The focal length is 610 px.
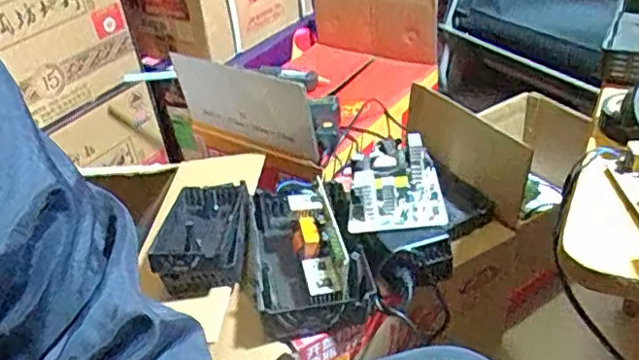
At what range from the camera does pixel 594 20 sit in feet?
2.956

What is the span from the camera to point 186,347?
1.027 feet

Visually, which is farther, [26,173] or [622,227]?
[622,227]

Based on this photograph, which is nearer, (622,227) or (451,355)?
(451,355)

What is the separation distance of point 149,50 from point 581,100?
0.783 m

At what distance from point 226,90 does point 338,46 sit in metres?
0.319

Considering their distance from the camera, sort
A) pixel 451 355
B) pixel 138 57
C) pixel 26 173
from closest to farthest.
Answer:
pixel 26 173, pixel 451 355, pixel 138 57

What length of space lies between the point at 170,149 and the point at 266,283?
2.017 ft

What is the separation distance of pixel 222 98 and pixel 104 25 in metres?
0.275

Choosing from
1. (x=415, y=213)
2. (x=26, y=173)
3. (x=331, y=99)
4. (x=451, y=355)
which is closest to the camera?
(x=26, y=173)

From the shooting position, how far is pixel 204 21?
102.9 cm

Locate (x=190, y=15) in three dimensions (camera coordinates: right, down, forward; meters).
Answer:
(-0.215, -0.275, 1.023)

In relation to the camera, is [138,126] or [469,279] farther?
[138,126]

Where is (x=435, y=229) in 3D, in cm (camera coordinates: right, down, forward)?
(12.7, 5.4, 67.3)

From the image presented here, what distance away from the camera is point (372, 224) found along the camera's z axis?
695 millimetres

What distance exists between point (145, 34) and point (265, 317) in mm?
670

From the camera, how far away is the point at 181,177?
926mm

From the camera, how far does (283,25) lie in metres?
1.179

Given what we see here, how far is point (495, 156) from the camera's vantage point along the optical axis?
2.461 ft

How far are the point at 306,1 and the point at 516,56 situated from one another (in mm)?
414

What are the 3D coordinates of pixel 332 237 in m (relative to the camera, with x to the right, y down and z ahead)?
(0.014, 0.063, 0.668)

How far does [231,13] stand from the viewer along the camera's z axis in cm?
106.5

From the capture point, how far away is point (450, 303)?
0.680 m
